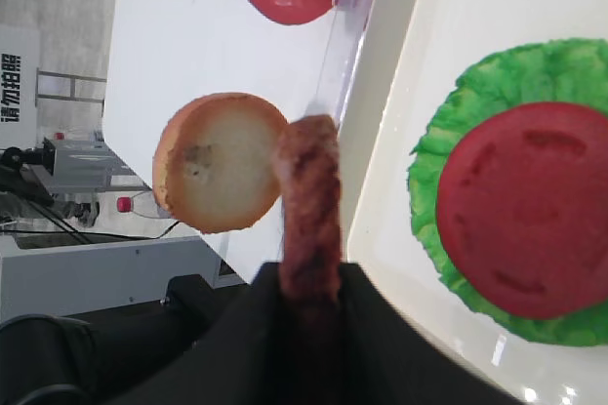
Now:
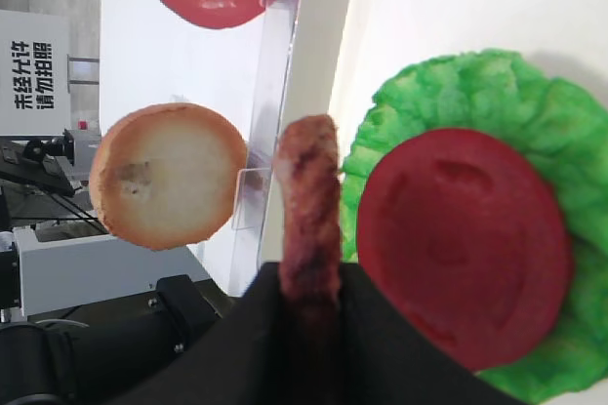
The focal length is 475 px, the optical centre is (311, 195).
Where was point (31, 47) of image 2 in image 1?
[0, 58]
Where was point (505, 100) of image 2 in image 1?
[590, 79]
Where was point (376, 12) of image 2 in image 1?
[442, 14]
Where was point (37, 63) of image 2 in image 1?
[4, 75]
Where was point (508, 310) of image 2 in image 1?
[599, 255]
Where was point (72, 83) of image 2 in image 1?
[39, 97]
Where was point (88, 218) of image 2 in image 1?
[68, 228]
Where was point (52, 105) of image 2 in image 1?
[17, 118]
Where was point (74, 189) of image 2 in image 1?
[53, 198]
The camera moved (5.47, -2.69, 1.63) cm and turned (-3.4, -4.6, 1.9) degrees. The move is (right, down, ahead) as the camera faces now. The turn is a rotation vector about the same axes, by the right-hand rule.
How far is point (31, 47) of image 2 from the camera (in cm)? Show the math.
Same point in image 1: (0, 58)
Lens distortion: small
With the camera's turn undone = (0, 58) rotated by (3.4, 4.6, -1.9) degrees = (42, 44)
Shift in x = 42 − 31 = 11 px
Pixels from centre = 42 − 311 = -269 px
Depth = (focal length × move right − pixels from centre × move ahead) / shift = (475 × 5.47 − (-269) × 1.63) / 11 = (2598.25 − (-438.47)) / 11 = 3036.72 / 11 = 276.1 cm
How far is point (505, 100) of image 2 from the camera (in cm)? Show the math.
Same point in image 1: (590, 79)
Lens distortion: small
With the camera's turn undone = (590, 79) rotated by (3.4, 4.6, -1.9) degrees = (645, 31)
Shift in x = 645 − 505 = 140 px
Pixels from centre = 645 − 311 = 334 px
Depth = (focal length × move right − pixels from centre × move ahead) / shift = (475 × 5.47 − 334 × 1.63) / 140 = (2598.25 − 544.42) / 140 = 2053.83 / 140 = 14.7 cm
